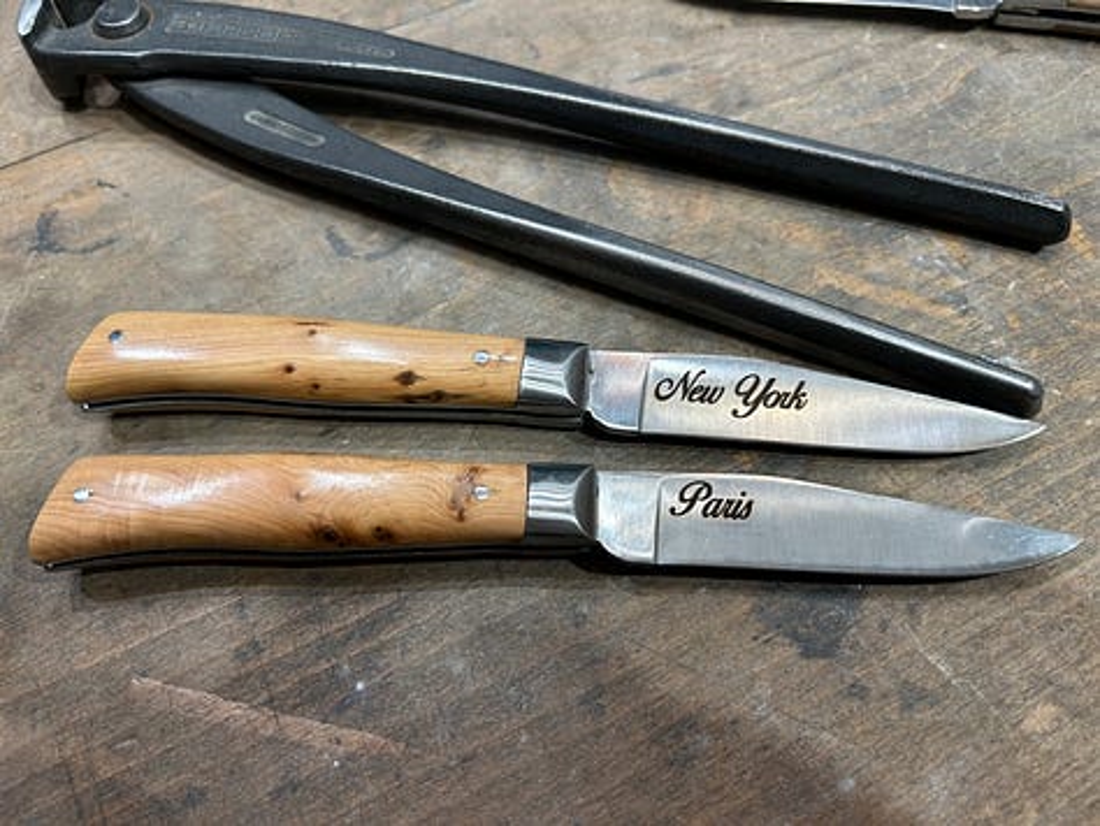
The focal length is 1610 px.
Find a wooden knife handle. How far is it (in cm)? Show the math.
Location: (272, 506)
Edge pixels: (40, 516), (523, 497)
Size in pixels = sqrt((523 - 40)^2 + (516 - 497)^2) = 483 px
Actual size ≈ 9.9 cm
Distance = focal length * actual size / size in pixels = 1610 * 9.9 / 483 = 33.0 cm
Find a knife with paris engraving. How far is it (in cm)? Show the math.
Location: (502, 520)
Edge pixels: (47, 502), (1068, 539)
Size in pixels = sqrt((1068 - 47)^2 + (539 - 502)^2) = 1022 px
Actual size ≈ 21.1 cm
Distance = focal length * actual size / size in pixels = 1610 * 21.1 / 1022 = 33.2 cm
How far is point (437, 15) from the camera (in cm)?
43.5
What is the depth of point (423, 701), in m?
0.331
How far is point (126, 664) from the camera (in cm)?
33.7
